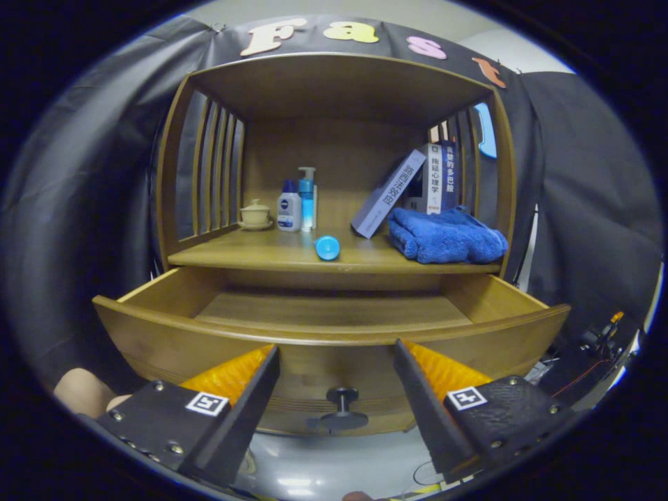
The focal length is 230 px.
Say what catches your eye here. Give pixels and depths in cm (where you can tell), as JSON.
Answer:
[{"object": "folded blue towel", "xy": [446, 236], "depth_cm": 29.3}, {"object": "lidded cup", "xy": [255, 214], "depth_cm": 54.2}, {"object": "countertop", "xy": [248, 254], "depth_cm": 33.3}, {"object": "wooden drawer", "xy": [331, 330]}]

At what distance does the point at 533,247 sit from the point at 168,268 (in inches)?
54.16

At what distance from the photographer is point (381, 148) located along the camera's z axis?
601 millimetres

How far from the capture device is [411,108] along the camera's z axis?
447 millimetres

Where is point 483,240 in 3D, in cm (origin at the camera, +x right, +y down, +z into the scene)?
(21.8, -1.9, 28.2)

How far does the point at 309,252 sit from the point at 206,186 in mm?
291

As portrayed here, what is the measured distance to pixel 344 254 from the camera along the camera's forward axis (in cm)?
35.1

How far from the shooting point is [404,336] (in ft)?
0.495

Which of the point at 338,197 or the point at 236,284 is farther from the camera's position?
the point at 338,197

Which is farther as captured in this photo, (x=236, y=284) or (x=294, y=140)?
(x=294, y=140)

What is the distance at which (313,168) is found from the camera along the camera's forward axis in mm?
566

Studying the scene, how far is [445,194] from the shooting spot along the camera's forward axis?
44.9 cm

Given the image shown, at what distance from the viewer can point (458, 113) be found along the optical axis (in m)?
0.380

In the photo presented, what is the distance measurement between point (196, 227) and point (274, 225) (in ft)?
0.904

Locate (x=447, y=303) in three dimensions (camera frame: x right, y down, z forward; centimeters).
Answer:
(23.4, 12.3, 42.0)

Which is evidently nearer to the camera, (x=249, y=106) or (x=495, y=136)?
(x=495, y=136)

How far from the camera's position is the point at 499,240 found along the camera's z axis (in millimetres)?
280

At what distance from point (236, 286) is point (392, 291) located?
347 mm
